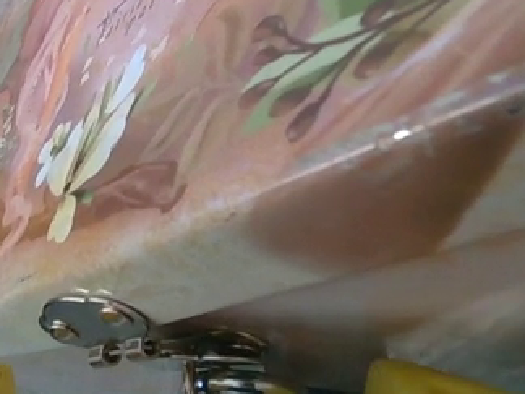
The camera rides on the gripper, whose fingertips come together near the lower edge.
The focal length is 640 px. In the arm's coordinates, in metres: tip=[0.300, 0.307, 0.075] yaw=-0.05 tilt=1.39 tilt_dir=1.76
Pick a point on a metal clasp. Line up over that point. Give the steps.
Metal clasp: at (88, 321)
Spot straight below the gripper: (190, 390)
Error right in the image ≈ 0.002 m
Error up in the image ≈ 0.003 m
Image right, in the arm's axes = (cos(yaw), sin(yaw)) = (cos(-0.05), sin(-0.05)) = (0.999, -0.050)
Image up, in the arm's axes = (-sin(yaw), cos(yaw)) = (0.050, 0.999)
Move = error right × image right + error up × image up = 0.002 × (0.999, -0.050) + 0.003 × (0.050, 0.999) = (0.002, 0.003) m
New position = tip + move = (0.300, 0.307) + (0.002, 0.003) = (0.302, 0.310) m
Distance to move = √(0.002² + 0.003²) = 0.004 m
Lined up before the move (within 0.02 m)? 0.004 < 0.02, so yes
